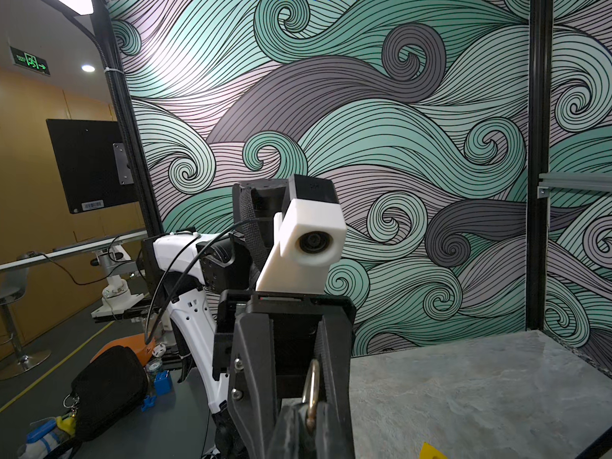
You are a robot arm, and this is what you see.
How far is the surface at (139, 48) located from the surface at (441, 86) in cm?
~74.2 cm.
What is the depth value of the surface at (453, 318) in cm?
~78.2 cm.
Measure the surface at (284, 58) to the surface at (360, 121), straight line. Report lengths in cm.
~23.4 cm.
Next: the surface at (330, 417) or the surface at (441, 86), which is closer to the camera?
The surface at (330, 417).
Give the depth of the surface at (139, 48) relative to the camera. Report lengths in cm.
~60.3 cm.
